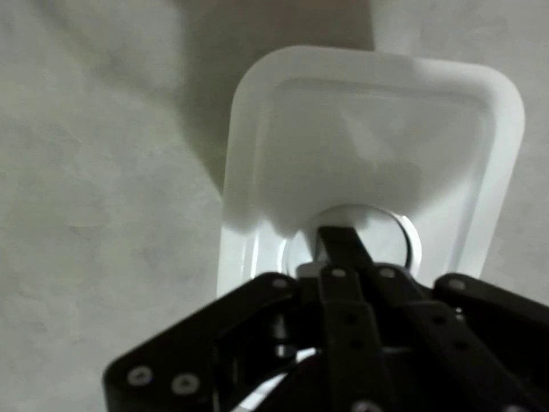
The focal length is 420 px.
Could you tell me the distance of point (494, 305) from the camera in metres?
0.111

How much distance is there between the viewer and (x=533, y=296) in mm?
370

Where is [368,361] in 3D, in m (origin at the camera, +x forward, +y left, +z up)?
(0.083, -0.019, -0.031)

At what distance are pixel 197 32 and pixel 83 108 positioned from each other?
0.100m

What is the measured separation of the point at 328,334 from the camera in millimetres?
92

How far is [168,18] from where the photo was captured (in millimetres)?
284

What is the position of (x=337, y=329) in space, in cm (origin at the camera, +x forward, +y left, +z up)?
(9.4, -1.4, -2.8)

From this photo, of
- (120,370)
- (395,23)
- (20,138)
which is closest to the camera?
(120,370)

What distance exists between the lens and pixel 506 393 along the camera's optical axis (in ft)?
0.241

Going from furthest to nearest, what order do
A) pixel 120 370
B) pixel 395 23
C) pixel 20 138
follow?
pixel 20 138 → pixel 395 23 → pixel 120 370

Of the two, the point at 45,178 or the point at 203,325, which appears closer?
the point at 203,325

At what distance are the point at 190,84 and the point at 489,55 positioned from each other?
0.212 meters

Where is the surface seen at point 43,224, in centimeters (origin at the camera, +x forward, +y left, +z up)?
(33.4, 18.6, -1.5)

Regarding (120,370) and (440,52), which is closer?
(120,370)

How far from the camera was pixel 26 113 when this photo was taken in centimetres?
30.4

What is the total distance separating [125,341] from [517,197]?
1.156 feet

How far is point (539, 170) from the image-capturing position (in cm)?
32.9

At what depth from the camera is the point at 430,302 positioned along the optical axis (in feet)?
0.348

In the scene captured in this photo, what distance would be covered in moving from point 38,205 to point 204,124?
14.9 cm

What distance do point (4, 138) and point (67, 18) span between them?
0.102 metres

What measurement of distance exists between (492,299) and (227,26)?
244 millimetres

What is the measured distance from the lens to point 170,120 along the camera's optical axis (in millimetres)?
307
